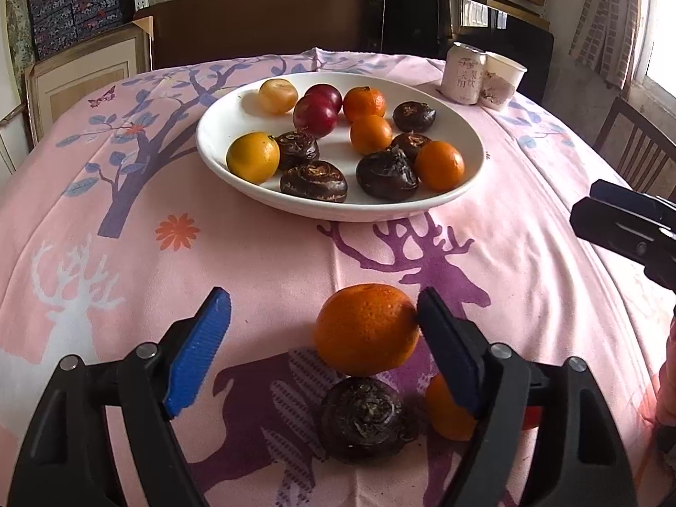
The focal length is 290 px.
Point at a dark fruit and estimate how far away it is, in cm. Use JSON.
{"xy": [386, 174], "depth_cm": 19.6}
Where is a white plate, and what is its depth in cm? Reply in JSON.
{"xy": [234, 116], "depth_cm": 28.0}
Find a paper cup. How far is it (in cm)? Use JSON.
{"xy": [503, 77], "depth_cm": 34.9}
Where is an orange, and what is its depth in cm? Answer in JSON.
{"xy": [367, 332], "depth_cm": 10.5}
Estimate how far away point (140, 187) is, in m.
0.22
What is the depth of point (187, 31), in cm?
84.0
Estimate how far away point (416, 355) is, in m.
0.14
